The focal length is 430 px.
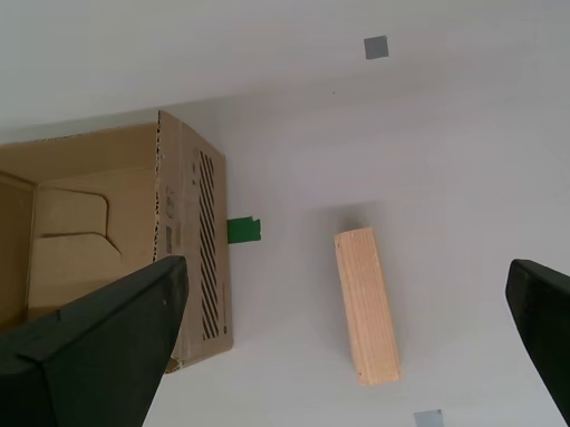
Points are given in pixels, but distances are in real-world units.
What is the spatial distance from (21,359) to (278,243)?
1.278 feet

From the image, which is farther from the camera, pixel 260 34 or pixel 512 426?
pixel 260 34

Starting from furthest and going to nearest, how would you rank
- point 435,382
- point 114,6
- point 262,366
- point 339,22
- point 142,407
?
1. point 114,6
2. point 339,22
3. point 262,366
4. point 435,382
5. point 142,407

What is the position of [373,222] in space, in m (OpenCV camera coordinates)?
(0.089, 0.009, 0.431)

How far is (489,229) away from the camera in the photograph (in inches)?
15.99

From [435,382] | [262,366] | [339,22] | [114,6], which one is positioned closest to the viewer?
[435,382]

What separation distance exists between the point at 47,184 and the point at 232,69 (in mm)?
251

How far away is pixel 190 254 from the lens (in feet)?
1.193

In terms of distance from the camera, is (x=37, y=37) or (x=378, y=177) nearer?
(x=378, y=177)

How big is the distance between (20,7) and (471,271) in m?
0.645

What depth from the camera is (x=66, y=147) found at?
433 mm

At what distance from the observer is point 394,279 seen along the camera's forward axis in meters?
0.418

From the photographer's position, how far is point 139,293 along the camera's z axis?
0.279ft

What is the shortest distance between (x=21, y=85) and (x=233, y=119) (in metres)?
0.289

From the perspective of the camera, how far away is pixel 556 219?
0.394m

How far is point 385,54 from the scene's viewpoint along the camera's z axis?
0.457 m

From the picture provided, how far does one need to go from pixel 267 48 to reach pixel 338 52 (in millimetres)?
82

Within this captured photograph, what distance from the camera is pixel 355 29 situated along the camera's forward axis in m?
0.469

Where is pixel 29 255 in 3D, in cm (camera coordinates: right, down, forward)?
(-28.3, 4.7, 50.0)

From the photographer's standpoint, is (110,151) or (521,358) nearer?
(521,358)

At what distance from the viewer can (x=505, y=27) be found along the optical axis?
1.418ft

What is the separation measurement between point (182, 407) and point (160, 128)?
11.13 inches

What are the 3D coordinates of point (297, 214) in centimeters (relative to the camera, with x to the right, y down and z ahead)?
(1.4, 0.1, 45.0)
